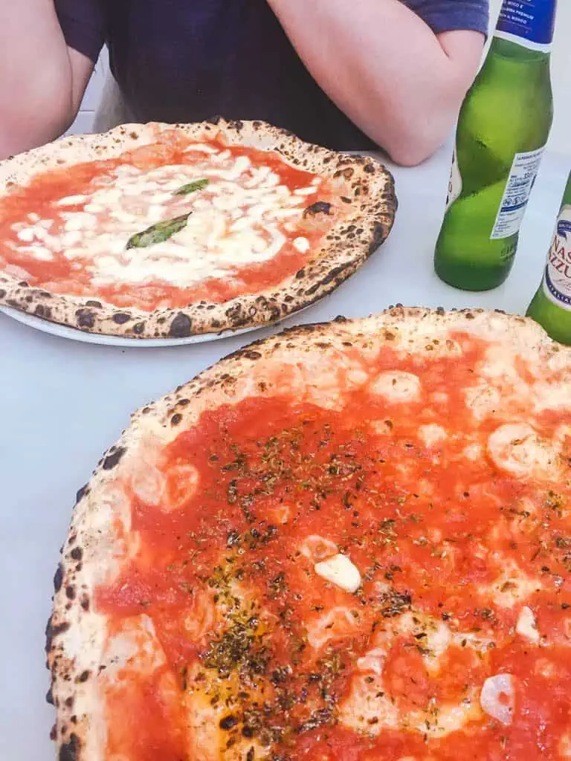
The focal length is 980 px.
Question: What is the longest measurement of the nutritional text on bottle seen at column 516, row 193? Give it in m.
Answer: approximately 0.063 m

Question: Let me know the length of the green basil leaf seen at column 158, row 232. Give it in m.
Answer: approximately 0.055 m

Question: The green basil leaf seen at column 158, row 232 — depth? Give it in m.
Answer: approximately 0.724 m

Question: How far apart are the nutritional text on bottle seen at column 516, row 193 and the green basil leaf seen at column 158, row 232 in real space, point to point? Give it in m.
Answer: approximately 0.258 m

